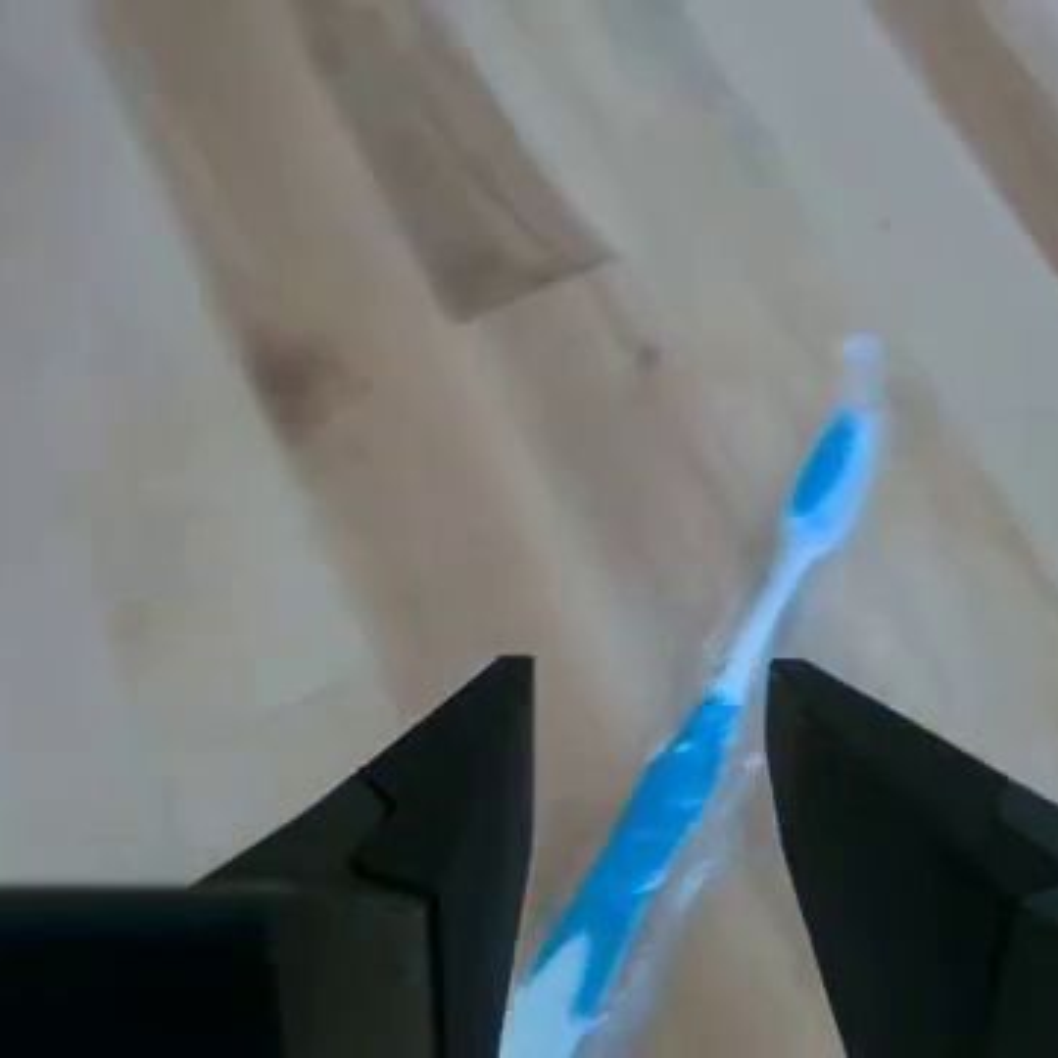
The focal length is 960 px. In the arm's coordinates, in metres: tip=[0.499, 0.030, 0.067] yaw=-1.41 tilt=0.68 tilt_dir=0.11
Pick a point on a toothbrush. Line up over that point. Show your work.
Toothbrush: pixel (556, 1000)
Going straight down, the gripper lands at: (598, 757)
Error right in the image ≈ -0.008 m
Error up in the image ≈ -0.041 m
Image right, in the arm's axes = (cos(yaw), sin(yaw)) = (cos(-1.41), sin(-1.41)) = (0.160, -0.987)
Image up, in the arm's axes = (-sin(yaw), cos(yaw)) = (0.987, 0.160)
Move = error right × image right + error up × image up = -0.008 × (0.160, -0.987) + (-0.041) × (0.987, 0.160) = (-0.042, 0.001) m
Target = tip + move = (0.499, 0.030) + (-0.042, 0.001) = (0.457, 0.031) m
Distance to move = √((-0.042)² + 0.001²) = 0.042 m
Lined up already (within 0.02 m)? 0.042 ≥ 0.02, so no
